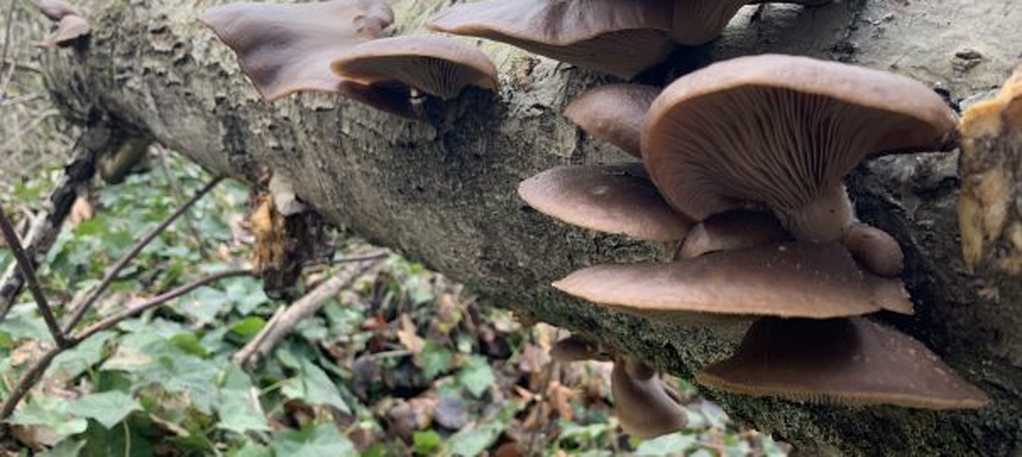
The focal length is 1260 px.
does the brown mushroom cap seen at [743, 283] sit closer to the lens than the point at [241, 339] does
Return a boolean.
true
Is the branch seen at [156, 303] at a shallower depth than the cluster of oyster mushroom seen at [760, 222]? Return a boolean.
false
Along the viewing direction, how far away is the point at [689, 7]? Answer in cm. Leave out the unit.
39.9
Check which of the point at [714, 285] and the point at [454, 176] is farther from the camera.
point at [454, 176]
